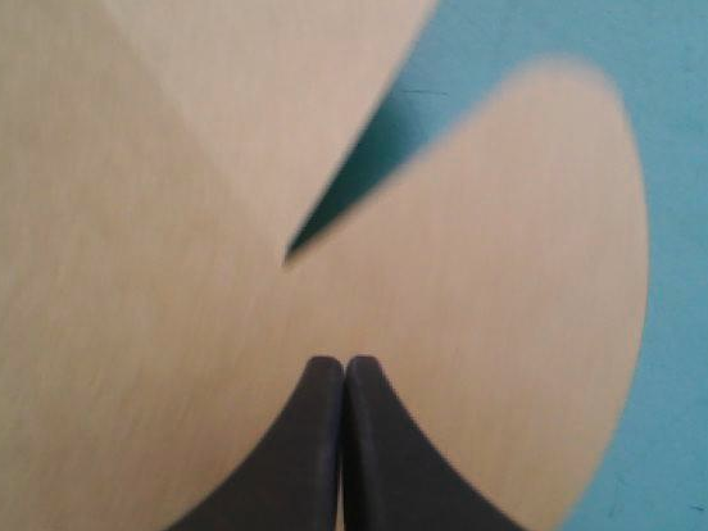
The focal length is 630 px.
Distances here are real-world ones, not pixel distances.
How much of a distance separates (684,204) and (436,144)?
92 mm

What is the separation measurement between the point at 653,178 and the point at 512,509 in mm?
129

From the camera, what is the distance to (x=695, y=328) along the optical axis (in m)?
0.226

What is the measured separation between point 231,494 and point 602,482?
0.572 feet

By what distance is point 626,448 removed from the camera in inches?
8.55

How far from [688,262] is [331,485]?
196 mm

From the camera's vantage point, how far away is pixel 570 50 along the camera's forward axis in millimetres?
250

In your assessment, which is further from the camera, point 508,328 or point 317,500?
point 508,328

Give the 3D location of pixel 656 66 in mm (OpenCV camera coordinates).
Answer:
(117, -78, 249)

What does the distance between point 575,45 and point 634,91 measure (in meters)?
0.029

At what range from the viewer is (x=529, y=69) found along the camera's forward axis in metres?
0.248

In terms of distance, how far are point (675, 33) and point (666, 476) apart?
0.545 ft

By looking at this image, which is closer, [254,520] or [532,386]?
[254,520]

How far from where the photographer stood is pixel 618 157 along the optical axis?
0.786ft

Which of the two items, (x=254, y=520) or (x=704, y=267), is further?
(x=704, y=267)

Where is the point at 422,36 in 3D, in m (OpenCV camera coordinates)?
(0.027, -0.092, 0.252)

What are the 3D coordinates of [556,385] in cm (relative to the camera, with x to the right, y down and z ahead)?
(6.9, 4.1, 22.1)

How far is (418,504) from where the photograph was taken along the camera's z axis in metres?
0.074

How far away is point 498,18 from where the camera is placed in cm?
25.3

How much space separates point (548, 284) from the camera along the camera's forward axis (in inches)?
8.98

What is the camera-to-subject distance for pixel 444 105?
0.803ft
